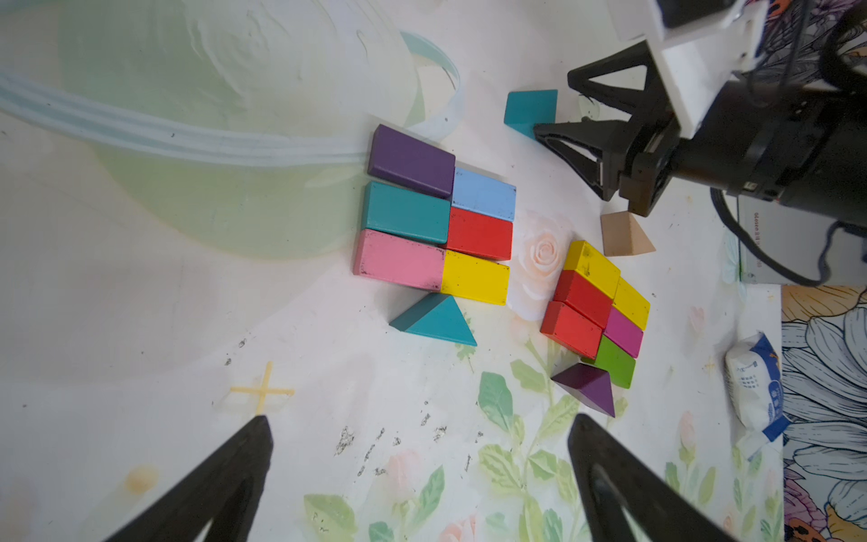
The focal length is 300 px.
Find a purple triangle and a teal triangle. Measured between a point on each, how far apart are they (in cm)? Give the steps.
Purple triangle: pixel (589, 385), depth ≈ 25.9 cm
Teal triangle: pixel (439, 321), depth ≈ 19.7 cm
Difference across the image ≈ 14.5 cm
Depth difference = 25.9 - 19.7 = 6.2 cm
Distance = sqrt(difference across the image^2 + depth difference^2) = sqrt(14.5^2 + 6.2^2) = 15.8 cm
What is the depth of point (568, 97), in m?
0.307
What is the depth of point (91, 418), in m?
0.145
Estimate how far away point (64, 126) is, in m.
0.146
